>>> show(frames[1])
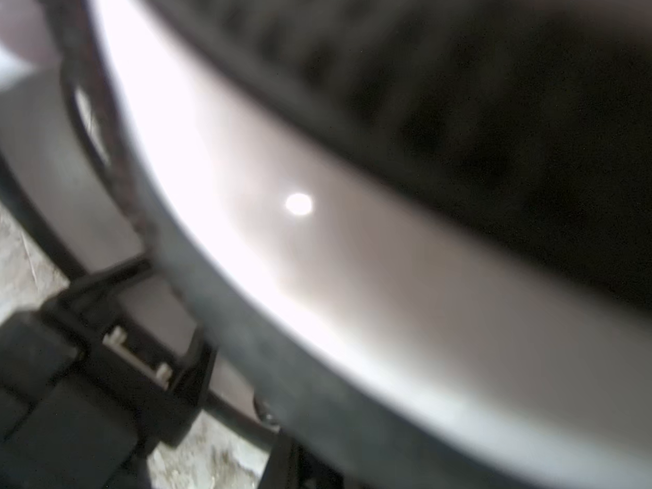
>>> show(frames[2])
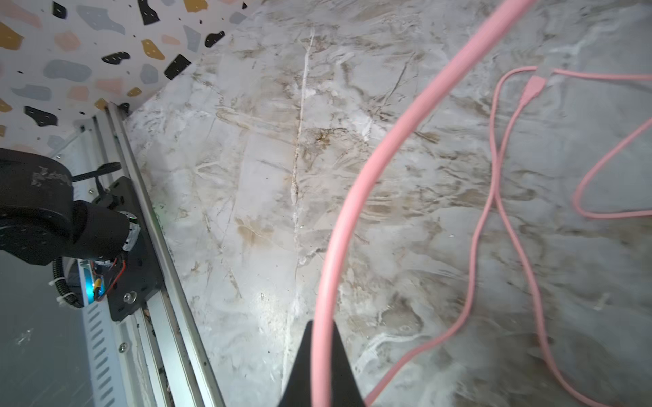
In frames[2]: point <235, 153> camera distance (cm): 33.1
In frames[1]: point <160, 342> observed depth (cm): 13.6
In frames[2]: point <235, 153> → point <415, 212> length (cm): 25.2
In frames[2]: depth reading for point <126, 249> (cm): 30.0
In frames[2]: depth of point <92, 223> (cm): 26.6
